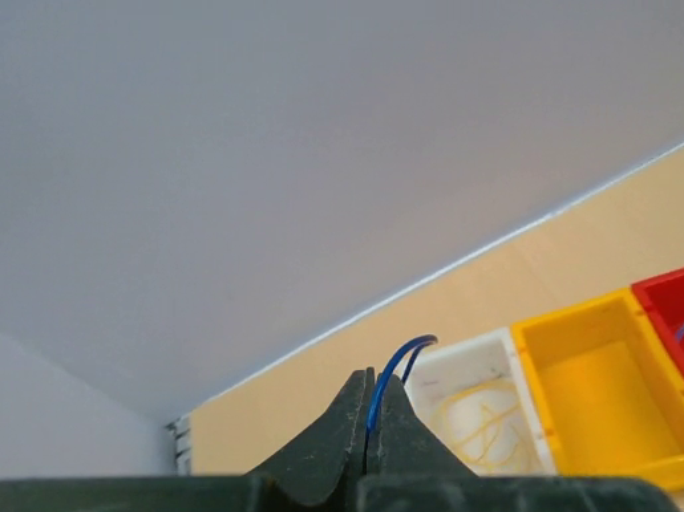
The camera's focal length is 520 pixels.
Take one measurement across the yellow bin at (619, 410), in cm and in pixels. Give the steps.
Physical span ≈ 12.1 cm
Edge pixels: (541, 425), (683, 380)
Apparent span = √((683 - 541)² + (425 - 380)²) = 149 px
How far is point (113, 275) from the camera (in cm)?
56.6
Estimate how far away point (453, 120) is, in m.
0.565
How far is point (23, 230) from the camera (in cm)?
49.9
